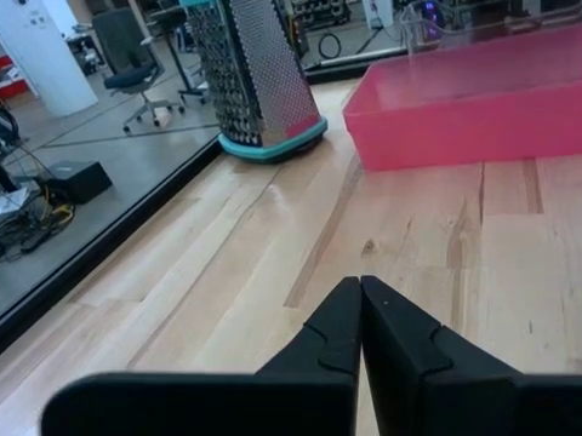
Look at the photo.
Query: Looking at this photo, is point (78,273) or point (7,259) farther from where the picture was taken? Tell me briefly.
Result: Farther: point (7,259)
Query: Estimate the true distance between point (178,291) and point (113,84). Tell me briefly.
Result: Around 3723 millimetres, point to point.
Query: Figure out whether point (178,291) or point (113,84) is nearer the camera. Answer in a sentence.
Result: Pretty sure it's point (178,291).
Query: By how much does the camera's distance to point (158,156) exceed its distance to point (472,323)? Answer in a sentence.
Result: I'd say 3307 millimetres.
Query: Depth to point (327,211), please. Answer in a sentence.
Result: I'd estimate 371 millimetres.
